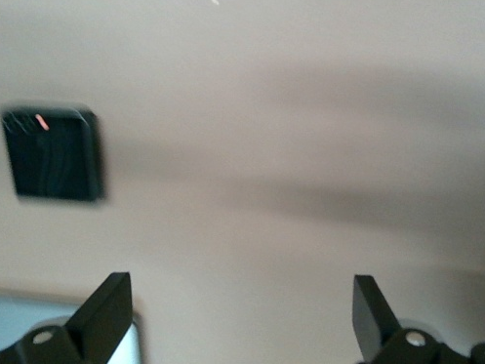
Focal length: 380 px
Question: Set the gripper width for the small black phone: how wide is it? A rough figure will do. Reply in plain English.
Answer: A gripper closing on the small black phone needs an opening of about 0.08 m.

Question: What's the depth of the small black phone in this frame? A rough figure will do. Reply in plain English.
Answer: From the viewpoint of this photo, the small black phone is 0.31 m away.

